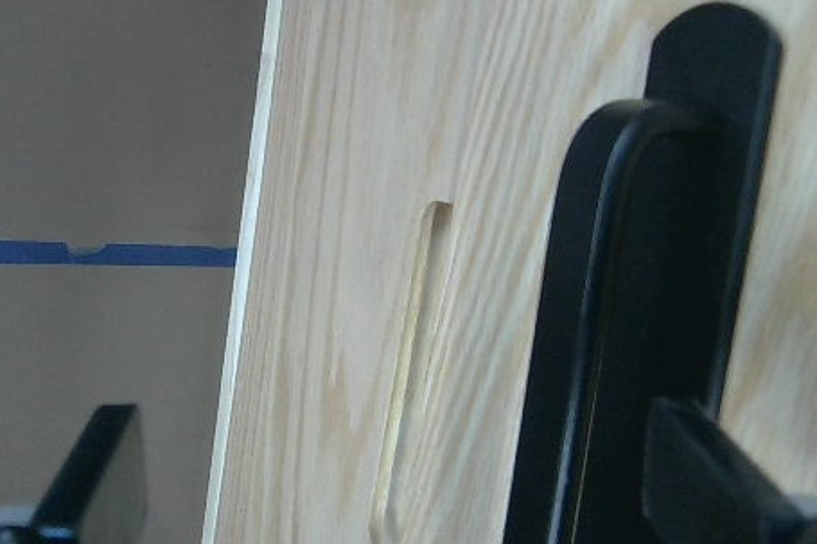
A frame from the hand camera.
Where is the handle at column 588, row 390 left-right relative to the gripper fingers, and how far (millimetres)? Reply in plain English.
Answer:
Seen from the wrist camera, the handle at column 588, row 390 is offset from the fingertips by 35 millimetres to the right.
